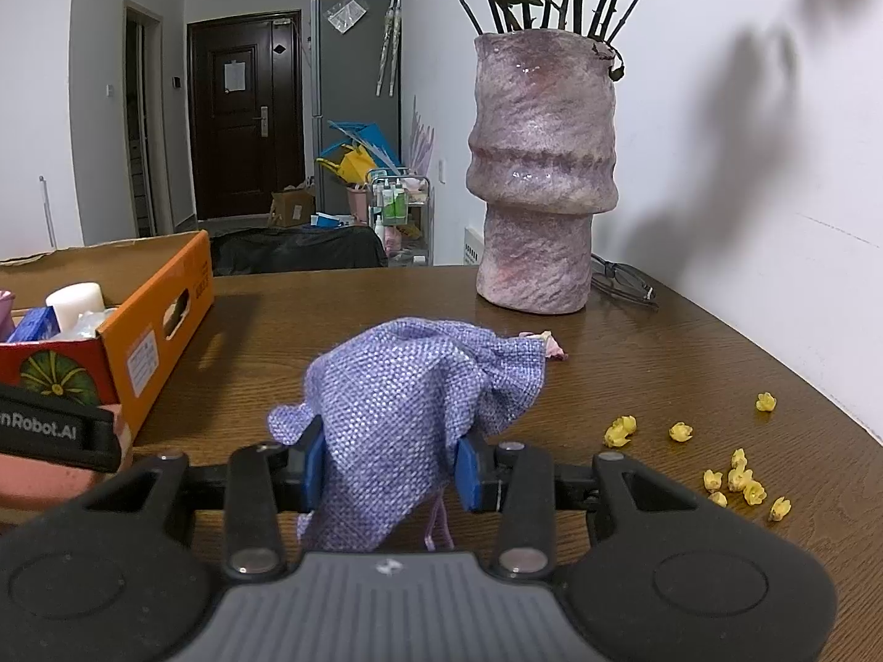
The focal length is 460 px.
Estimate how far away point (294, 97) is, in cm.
411.3
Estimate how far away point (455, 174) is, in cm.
148.0
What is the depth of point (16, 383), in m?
0.194
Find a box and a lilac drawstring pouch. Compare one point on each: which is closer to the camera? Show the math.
Box: at (155, 280), depth ≈ 26.6 cm
Lilac drawstring pouch: at (398, 394), depth ≈ 11.9 cm
Comparison: 11.9 < 26.6
Answer: lilac drawstring pouch
